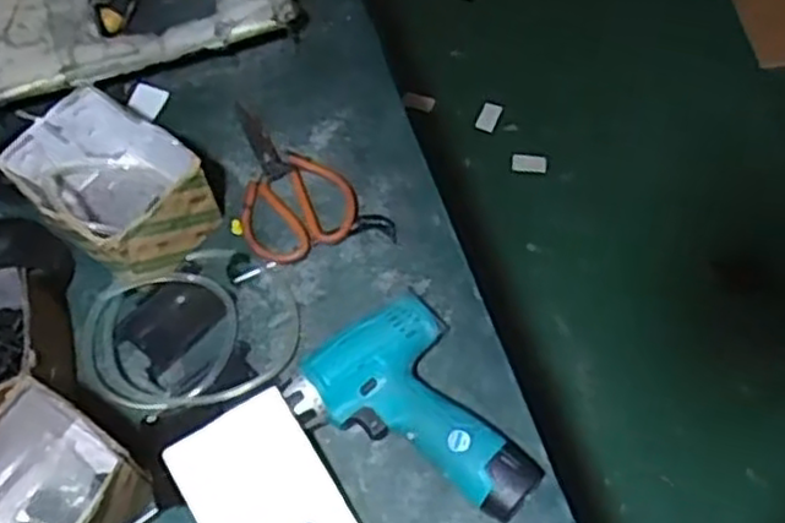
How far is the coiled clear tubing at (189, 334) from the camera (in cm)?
72.1
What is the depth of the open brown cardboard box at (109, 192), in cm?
74.6
